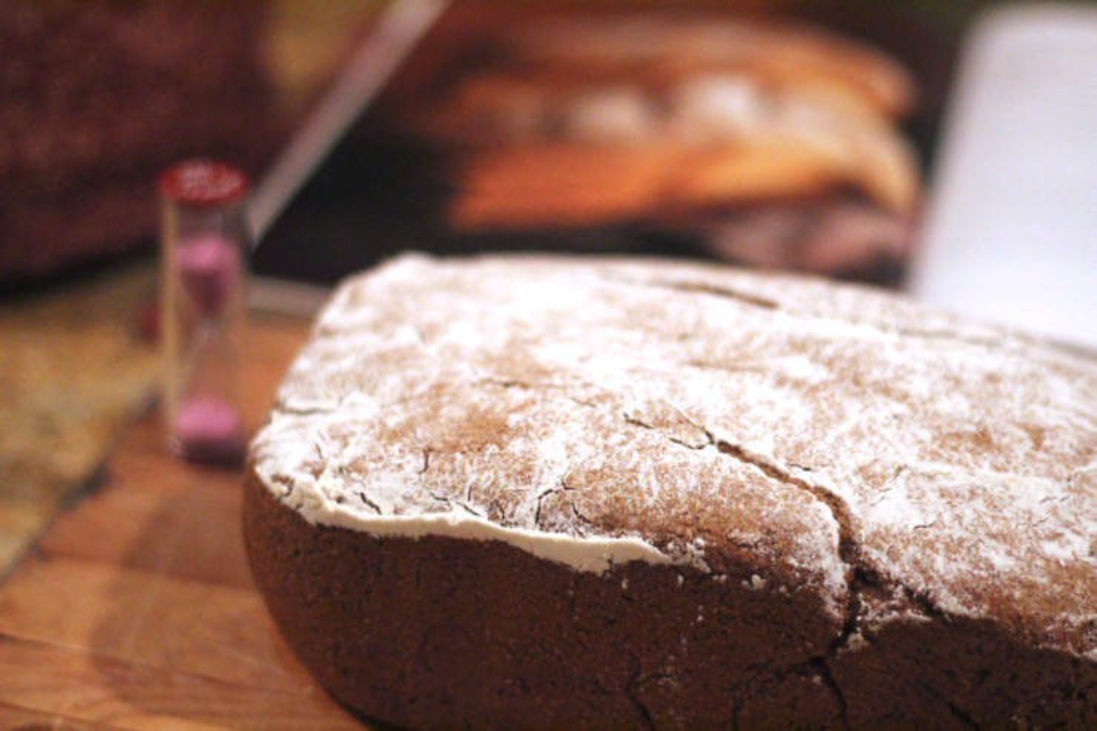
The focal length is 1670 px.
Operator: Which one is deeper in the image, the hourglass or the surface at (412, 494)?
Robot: the hourglass
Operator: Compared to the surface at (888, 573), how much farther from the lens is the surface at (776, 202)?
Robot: ~8.7 inches
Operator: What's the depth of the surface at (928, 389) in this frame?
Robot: ~15.4 inches
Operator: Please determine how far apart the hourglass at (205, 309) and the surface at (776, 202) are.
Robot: ~8.2 inches
